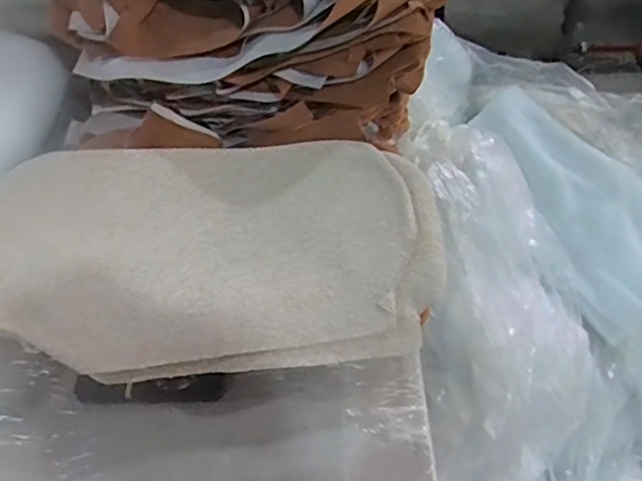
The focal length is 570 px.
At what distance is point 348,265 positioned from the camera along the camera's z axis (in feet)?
2.068

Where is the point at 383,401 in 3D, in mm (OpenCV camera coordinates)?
(73, 188, 664)

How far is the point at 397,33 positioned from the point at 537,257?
43.0 cm

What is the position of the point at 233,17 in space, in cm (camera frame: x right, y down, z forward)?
(-9.9, -25.5, 66.1)

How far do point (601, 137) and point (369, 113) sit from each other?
0.645 m

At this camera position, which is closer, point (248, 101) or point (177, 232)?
point (177, 232)

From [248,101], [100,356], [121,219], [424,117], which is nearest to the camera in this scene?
[100,356]

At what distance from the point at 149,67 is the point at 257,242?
0.243 m

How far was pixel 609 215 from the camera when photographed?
1.047m

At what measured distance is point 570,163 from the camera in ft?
3.652

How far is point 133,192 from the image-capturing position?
66.8cm

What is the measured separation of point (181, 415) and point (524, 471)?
0.509 metres

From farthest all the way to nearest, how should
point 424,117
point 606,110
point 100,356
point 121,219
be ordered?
point 606,110 → point 424,117 → point 121,219 → point 100,356

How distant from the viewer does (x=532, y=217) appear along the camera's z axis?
94.0 centimetres

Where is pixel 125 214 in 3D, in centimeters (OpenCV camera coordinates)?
(-21.9, -2.9, 65.4)

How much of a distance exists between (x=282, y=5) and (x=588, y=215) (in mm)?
718

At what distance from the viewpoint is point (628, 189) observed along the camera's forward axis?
1042mm

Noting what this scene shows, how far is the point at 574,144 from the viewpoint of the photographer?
1.141 metres

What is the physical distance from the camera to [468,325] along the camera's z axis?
775mm

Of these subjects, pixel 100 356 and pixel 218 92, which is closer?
pixel 100 356

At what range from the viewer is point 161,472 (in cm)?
61.6

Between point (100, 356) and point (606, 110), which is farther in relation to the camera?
point (606, 110)

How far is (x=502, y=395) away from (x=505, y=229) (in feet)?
0.786
